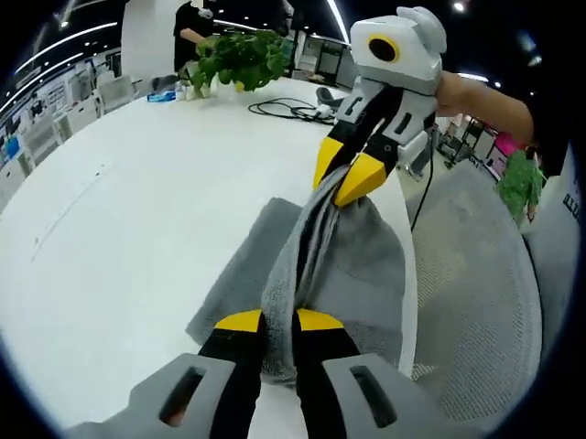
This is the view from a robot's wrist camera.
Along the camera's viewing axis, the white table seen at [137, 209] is 21.3 centimetres out.
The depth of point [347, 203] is 16.5 centimetres.
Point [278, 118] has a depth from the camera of 51.7 centimetres.
